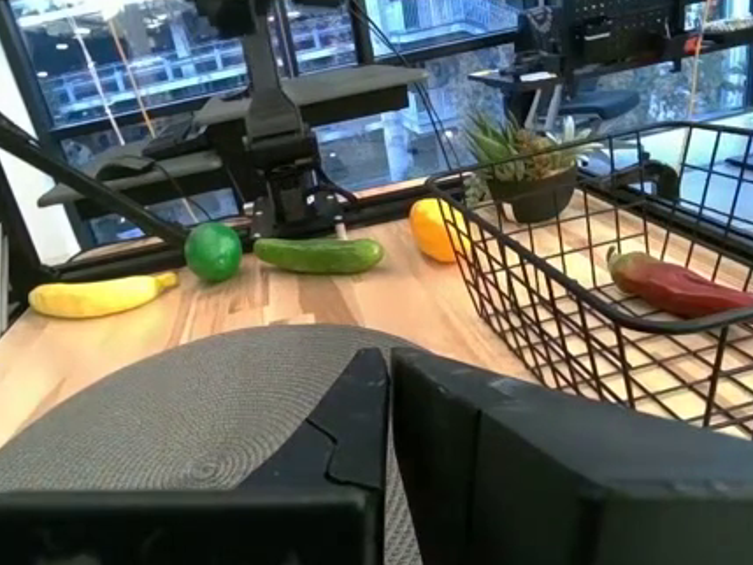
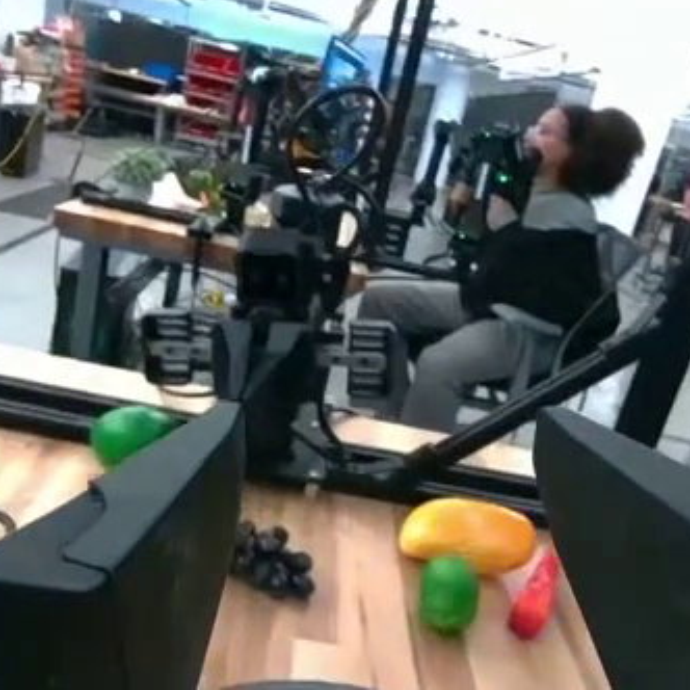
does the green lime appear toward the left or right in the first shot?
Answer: Left.
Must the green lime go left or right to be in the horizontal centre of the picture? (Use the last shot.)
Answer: Left.
